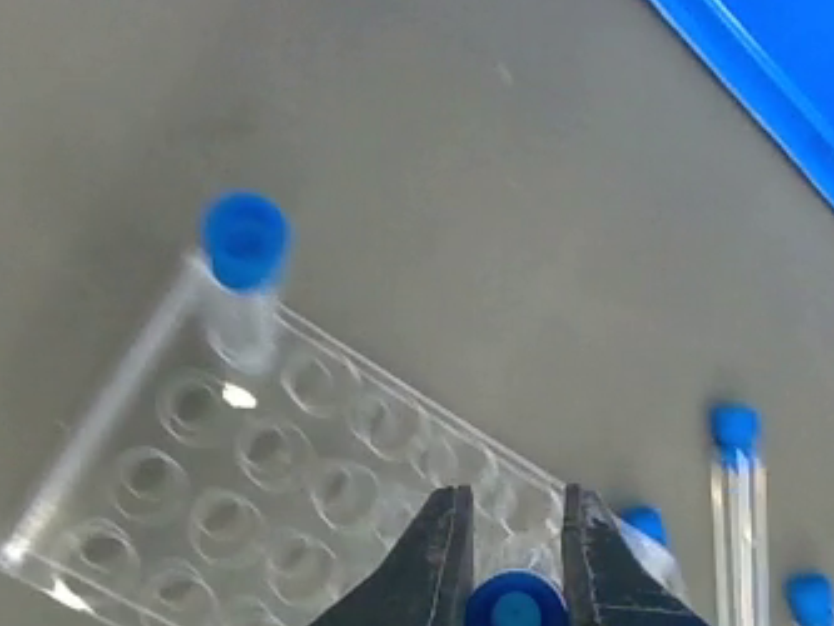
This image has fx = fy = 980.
Which vertical direction in the frame gets the blue-capped test tube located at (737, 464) over to the blue cap located at (241, 231)?

up

The blue cap located at (241, 231) doesn't move. Which way, right or left, does the blue-capped test tube need to travel in the image to reach it?

left

Which way, closer to the camera or farther from it, must the blue cap located at (241, 231) be carried to arrive at the blue-capped test tube?

farther

Is the blue cap located at (241, 231) wider than 3cm across? Return a boolean.

false

